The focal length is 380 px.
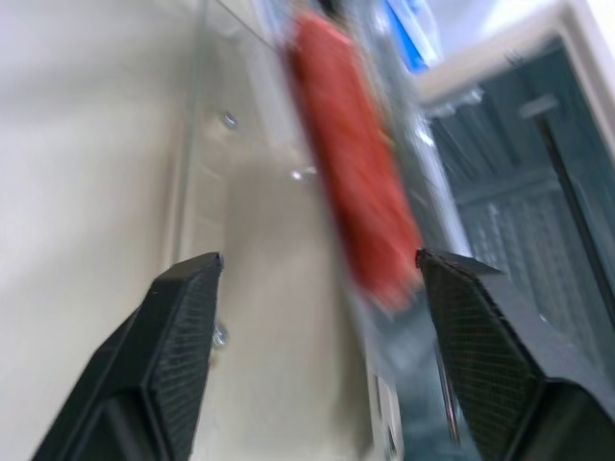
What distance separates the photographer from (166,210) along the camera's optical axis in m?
0.180

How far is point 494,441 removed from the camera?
66 millimetres

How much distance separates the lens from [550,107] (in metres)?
0.264

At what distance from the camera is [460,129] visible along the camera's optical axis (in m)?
0.328

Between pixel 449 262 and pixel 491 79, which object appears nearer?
pixel 449 262

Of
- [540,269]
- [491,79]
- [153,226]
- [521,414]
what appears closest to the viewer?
[521,414]

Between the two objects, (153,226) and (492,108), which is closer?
(153,226)

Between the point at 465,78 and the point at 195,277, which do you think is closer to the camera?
the point at 195,277

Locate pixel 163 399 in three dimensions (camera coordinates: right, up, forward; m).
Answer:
(-0.023, -0.028, 0.061)

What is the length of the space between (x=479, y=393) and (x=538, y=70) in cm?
25.6

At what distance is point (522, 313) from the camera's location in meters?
0.066

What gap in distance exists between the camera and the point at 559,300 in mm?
398

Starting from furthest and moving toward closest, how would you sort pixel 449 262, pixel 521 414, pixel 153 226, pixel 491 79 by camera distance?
pixel 491 79
pixel 153 226
pixel 449 262
pixel 521 414

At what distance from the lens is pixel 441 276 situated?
87 mm

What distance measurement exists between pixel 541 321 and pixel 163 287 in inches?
2.74

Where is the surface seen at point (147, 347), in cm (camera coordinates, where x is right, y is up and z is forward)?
(-2.6, -1.9, 6.2)

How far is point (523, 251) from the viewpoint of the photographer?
417 millimetres

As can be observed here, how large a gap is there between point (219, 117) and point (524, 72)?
0.208m

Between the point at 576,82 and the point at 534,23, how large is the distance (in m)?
0.046

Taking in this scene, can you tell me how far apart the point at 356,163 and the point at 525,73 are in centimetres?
21.5

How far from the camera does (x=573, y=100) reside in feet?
0.798

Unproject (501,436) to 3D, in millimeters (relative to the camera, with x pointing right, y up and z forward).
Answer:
(34, -36, 64)

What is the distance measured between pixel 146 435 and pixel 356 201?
0.077 metres
